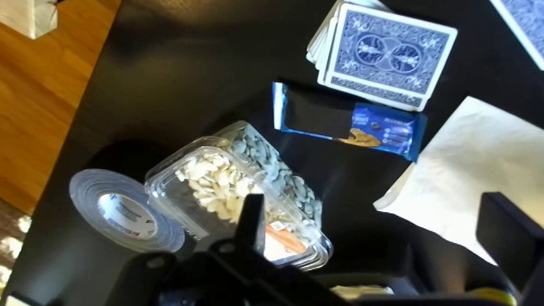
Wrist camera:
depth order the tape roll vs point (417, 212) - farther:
the tape roll
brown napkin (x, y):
not in this picture
